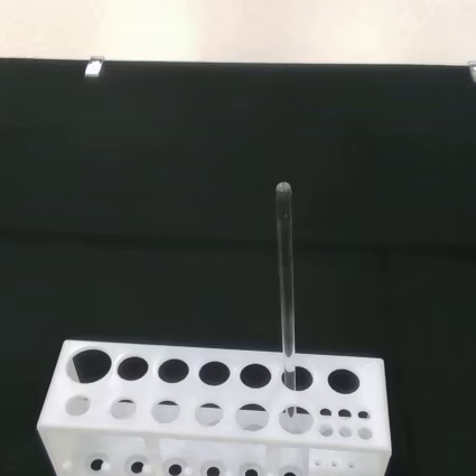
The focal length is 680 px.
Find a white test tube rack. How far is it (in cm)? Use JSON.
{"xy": [220, 442], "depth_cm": 44.1}
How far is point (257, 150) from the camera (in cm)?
78.3
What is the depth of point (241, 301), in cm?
62.8
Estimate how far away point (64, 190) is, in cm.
73.7
